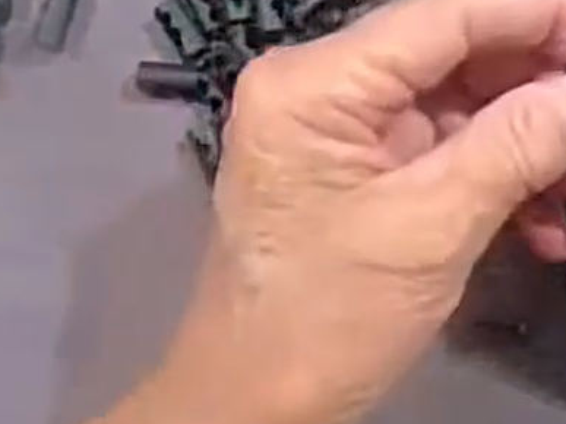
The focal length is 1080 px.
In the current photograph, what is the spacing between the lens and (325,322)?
22.2 cm

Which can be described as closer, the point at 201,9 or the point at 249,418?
the point at 249,418

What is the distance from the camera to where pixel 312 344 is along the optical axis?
0.728ft

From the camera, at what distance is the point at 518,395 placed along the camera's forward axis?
299mm

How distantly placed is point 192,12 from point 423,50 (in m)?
0.101

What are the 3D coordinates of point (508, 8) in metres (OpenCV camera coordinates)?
(0.047, -0.042, 0.230)

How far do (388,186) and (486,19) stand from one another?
0.040 meters

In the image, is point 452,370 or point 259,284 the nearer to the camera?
point 259,284

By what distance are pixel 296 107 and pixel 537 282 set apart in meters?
0.106

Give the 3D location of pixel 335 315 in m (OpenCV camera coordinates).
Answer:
(0.011, 0.021, 0.222)

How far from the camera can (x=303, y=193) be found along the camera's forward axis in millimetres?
227

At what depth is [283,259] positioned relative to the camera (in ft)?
0.736

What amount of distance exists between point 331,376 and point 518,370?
95 mm

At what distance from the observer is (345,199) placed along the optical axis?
227 mm

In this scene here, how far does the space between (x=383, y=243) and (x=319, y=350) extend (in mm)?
26

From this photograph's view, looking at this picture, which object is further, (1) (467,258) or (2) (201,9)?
(2) (201,9)

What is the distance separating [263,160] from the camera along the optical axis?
229 millimetres

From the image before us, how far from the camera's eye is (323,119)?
0.746 feet

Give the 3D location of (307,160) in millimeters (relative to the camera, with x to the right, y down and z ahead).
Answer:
(5, -11, 228)

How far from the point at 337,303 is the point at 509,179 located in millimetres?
45

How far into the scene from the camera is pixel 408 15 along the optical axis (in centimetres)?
22.8
